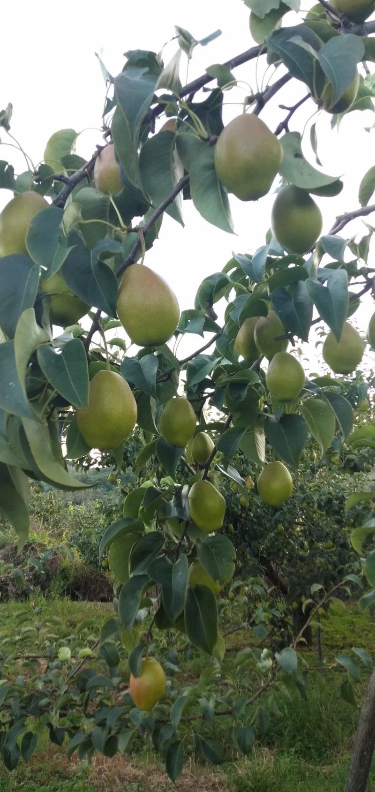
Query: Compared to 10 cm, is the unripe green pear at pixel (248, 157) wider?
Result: no
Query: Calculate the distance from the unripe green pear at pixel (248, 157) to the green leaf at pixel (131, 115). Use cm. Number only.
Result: 13.1
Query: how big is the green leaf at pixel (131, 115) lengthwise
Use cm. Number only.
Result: 10.6
